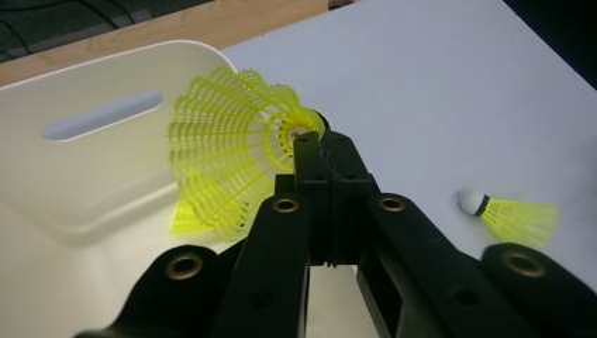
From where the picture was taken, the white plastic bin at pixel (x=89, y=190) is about 27.2 cm away.
